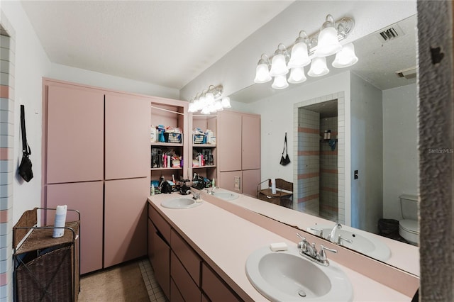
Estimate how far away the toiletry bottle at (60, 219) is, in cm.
145.4
